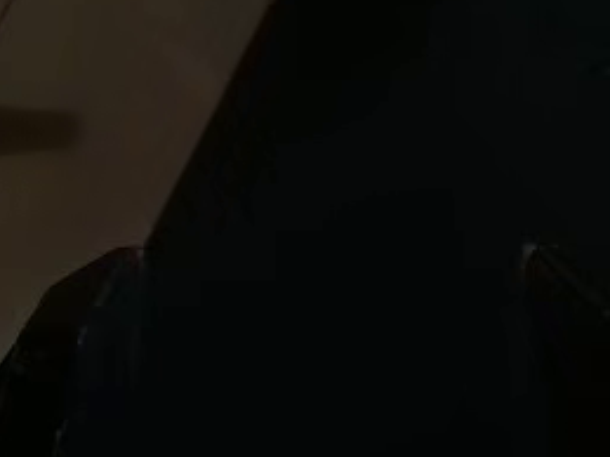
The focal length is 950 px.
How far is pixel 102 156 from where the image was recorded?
72.6cm

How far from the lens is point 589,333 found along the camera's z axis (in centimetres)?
9.1

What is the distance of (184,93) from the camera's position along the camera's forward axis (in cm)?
72.3

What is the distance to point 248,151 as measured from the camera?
706mm

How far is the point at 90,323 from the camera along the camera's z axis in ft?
0.30

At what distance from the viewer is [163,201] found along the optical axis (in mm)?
716

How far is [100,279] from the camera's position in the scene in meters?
0.10

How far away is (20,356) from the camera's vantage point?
3.33 inches
